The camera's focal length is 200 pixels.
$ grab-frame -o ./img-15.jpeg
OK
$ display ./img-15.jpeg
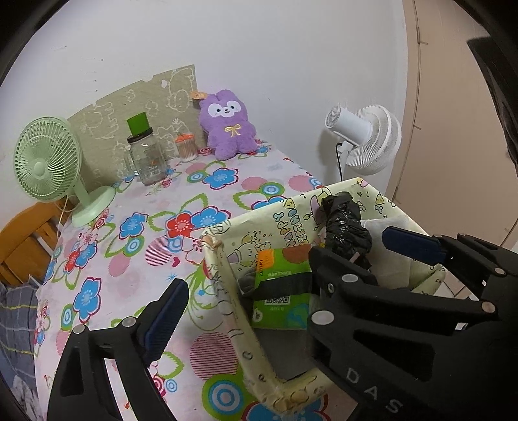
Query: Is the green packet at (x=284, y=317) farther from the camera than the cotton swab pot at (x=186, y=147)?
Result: Nope
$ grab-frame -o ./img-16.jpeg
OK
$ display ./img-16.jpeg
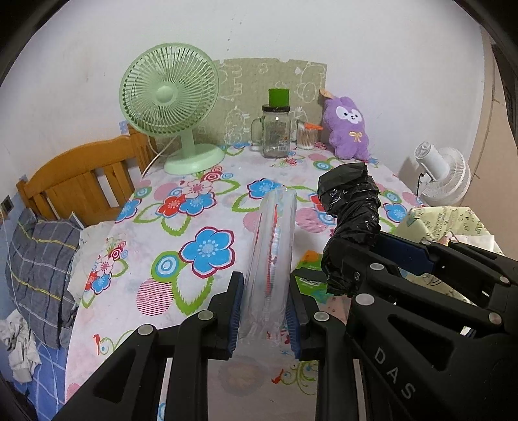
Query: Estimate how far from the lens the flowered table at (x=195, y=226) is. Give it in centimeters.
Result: Approximately 31.9 cm.
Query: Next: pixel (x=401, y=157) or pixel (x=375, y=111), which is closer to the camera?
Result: Should be pixel (x=375, y=111).
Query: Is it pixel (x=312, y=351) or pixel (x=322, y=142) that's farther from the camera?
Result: It would be pixel (x=322, y=142).
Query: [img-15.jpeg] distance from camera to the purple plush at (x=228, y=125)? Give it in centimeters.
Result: Its depth is about 46.5 cm.
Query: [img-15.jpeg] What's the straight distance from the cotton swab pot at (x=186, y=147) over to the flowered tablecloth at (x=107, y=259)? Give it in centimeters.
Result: Around 35.9 cm.
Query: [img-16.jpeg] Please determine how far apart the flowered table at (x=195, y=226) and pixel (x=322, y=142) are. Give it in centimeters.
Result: Estimated: 51.7 cm.
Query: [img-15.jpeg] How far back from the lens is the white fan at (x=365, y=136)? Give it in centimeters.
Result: Its depth is about 57.8 cm.
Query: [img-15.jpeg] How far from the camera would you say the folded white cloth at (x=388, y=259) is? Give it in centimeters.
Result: Roughly 16.3 cm.
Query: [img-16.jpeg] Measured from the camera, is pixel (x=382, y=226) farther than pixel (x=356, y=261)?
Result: Yep
